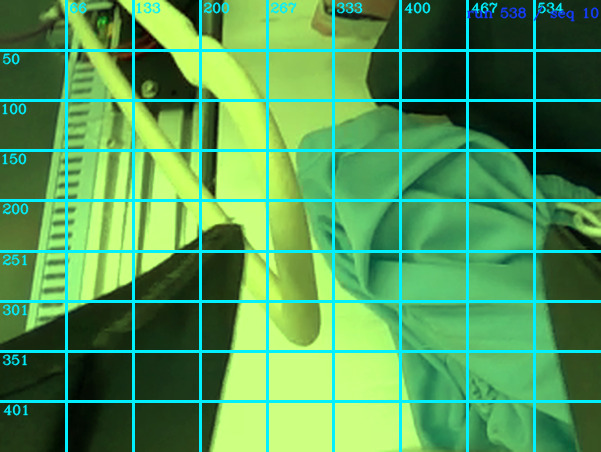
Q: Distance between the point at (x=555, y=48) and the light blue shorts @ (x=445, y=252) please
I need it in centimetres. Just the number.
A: 13.0
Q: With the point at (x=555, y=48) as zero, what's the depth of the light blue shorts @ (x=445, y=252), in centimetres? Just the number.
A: 5.4
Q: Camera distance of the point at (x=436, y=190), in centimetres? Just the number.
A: 41.2
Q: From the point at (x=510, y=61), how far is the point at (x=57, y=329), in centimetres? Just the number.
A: 34.9
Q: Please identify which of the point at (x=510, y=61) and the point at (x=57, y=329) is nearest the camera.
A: point at (x=57, y=329)
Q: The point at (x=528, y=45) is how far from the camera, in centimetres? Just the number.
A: 36.6
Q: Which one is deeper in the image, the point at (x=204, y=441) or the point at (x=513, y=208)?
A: point at (x=513, y=208)
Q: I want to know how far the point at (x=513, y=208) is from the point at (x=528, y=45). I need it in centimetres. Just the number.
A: 10.0
